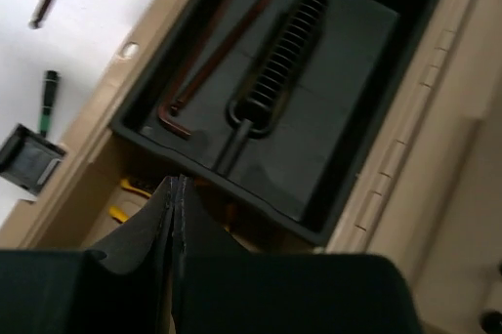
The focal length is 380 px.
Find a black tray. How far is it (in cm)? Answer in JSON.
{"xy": [295, 174], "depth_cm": 36.1}
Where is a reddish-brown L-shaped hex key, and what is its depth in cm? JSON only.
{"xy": [171, 105], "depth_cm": 36.7}
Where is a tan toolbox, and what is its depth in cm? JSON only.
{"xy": [427, 201], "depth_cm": 29.4}
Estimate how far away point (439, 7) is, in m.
0.350
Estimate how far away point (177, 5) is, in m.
0.343
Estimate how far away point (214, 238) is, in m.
0.088
